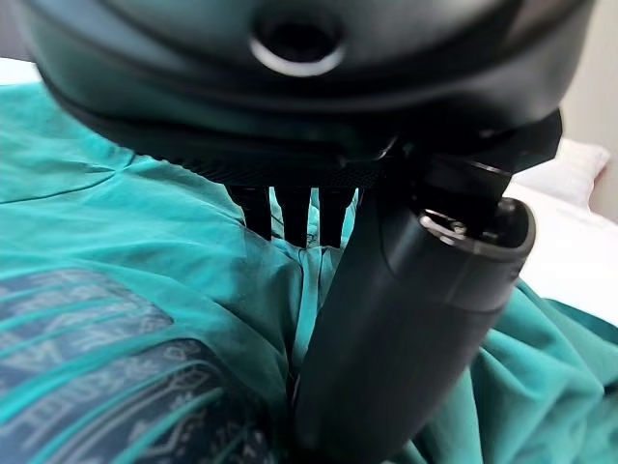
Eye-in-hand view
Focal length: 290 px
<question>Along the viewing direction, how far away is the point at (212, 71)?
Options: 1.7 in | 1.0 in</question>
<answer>1.7 in</answer>
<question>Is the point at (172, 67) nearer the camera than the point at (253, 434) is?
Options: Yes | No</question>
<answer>Yes</answer>
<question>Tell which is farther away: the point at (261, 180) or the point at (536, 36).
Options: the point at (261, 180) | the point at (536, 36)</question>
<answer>the point at (261, 180)</answer>
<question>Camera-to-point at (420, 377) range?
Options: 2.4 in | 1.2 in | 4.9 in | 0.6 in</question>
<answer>2.4 in</answer>
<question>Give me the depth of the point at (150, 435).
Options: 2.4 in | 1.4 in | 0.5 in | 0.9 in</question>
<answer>2.4 in</answer>
